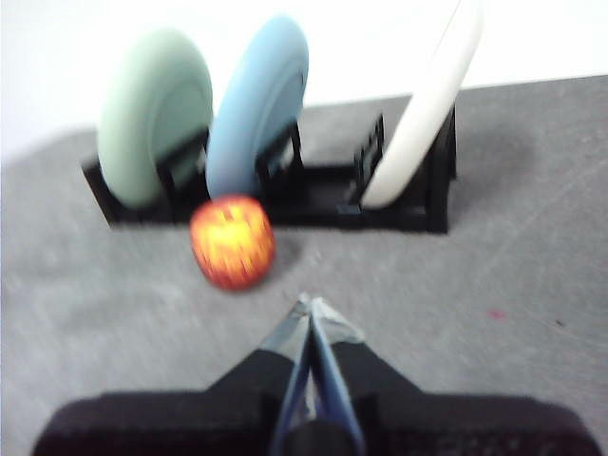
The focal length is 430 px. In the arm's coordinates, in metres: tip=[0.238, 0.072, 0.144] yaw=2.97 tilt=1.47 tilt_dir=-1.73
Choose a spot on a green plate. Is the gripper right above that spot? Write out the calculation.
Green plate: at (153, 114)
Going straight down, the gripper lands: below the picture
Error right in the picture ≈ -0.153 m
Error up in the picture ≈ 0.319 m
Picture right, in the arm's axes = (cos(yaw), sin(yaw)) = (cos(2.97), sin(2.97)) = (-0.985, 0.171)
Picture up, in the arm's axes = (-sin(yaw), cos(yaw)) = (-0.171, -0.985)
Move = error right * picture right + error up * picture up = -0.153 * (-0.985, 0.171) + 0.319 * (-0.171, -0.985) = (0.096, -0.340) m
Goal = tip + move = (0.238, 0.072) + (0.096, -0.340) = (0.334, -0.268) m
Distance to move = sqrt(0.096^2 + (-0.340)^2) = 0.353 m
Lined up (within 0.02 m)? 0.353 >= 0.02, so no
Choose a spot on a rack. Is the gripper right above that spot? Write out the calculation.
Rack: at (323, 195)
Going straight down, the gripper lands: below the picture
Error right in the picture ≈ -0.003 m
Error up in the picture ≈ 0.336 m
Picture right, in the arm's axes = (cos(yaw), sin(yaw)) = (cos(2.97), sin(2.97)) = (-0.985, 0.171)
Picture up, in the arm's axes = (-sin(yaw), cos(yaw)) = (-0.171, -0.985)
Move = error right * picture right + error up * picture up = -0.003 * (-0.985, 0.171) + 0.336 * (-0.171, -0.985) = (-0.055, -0.331) m
Goal = tip + move = (0.238, 0.072) + (-0.055, -0.331) = (0.183, -0.259) m
Distance to move = sqrt((-0.055)^2 + (-0.331)^2) = 0.336 m
Lined up (within 0.02 m)? 0.336 >= 0.02, so no
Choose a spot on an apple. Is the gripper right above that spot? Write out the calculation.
Apple: at (233, 242)
Going straight down, the gripper lands: below the picture
Error right in the picture ≈ -0.074 m
Error up in the picture ≈ 0.186 m
Picture right, in the arm's axes = (cos(yaw), sin(yaw)) = (cos(2.97), sin(2.97)) = (-0.985, 0.171)
Picture up, in the arm's axes = (-sin(yaw), cos(yaw)) = (-0.171, -0.985)
Move = error right * picture right + error up * picture up = -0.074 * (-0.985, 0.171) + 0.186 * (-0.171, -0.985) = (0.041, -0.196) m
Goal = tip + move = (0.238, 0.072) + (0.041, -0.196) = (0.279, -0.124) m
Distance to move = sqrt(0.041^2 + (-0.196)^2) = 0.200 m
Lined up (within 0.02 m)? 0.200 >= 0.02, so no
